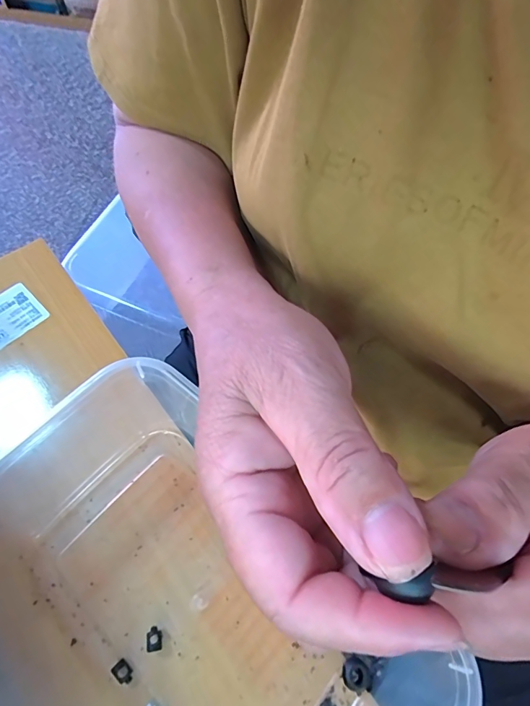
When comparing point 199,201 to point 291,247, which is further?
point 199,201

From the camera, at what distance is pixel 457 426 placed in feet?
0.760

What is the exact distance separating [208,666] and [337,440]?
0.218m

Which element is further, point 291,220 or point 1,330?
point 1,330

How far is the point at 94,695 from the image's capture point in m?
0.240

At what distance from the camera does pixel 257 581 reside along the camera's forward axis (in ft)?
0.345

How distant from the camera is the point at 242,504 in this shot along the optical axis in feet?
0.375

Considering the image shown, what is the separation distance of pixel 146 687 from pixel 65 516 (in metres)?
0.114

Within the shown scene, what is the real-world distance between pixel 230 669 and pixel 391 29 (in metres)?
0.321

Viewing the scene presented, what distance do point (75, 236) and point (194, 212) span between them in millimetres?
963

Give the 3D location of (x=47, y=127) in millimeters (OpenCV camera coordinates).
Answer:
(-635, -659, 1222)

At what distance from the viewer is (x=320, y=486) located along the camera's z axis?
0.361 ft

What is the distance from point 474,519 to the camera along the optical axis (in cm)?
11.4

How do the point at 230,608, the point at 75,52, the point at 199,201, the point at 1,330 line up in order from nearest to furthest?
the point at 199,201 < the point at 230,608 < the point at 1,330 < the point at 75,52

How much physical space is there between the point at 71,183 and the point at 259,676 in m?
1.205

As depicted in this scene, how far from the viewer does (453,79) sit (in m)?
0.151

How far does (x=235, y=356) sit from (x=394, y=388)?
0.435ft

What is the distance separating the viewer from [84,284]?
68.0cm

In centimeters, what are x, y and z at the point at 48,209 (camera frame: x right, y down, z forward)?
(-55.8, -36.8, 107.6)

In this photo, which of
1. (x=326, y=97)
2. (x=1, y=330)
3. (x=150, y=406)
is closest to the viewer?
(x=326, y=97)

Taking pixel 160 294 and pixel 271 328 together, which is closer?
pixel 271 328

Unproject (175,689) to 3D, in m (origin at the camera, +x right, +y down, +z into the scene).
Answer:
(-0.052, 0.195, 0.243)

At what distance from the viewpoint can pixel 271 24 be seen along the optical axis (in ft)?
0.560
